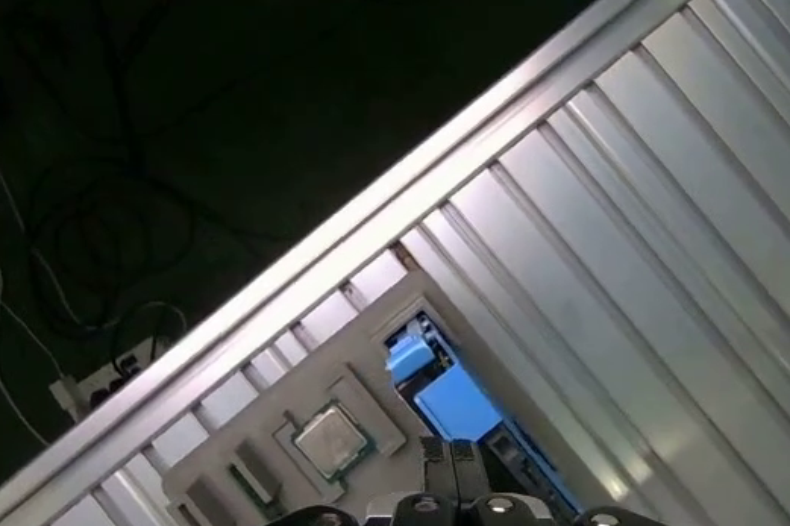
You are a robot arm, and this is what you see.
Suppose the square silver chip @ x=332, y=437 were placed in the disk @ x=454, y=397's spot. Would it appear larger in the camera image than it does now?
yes
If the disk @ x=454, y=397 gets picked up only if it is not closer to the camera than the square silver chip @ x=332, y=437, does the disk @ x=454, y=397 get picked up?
no
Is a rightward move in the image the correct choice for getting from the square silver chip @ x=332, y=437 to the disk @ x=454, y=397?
yes
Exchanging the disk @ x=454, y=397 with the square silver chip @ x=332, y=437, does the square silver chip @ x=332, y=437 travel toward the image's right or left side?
right
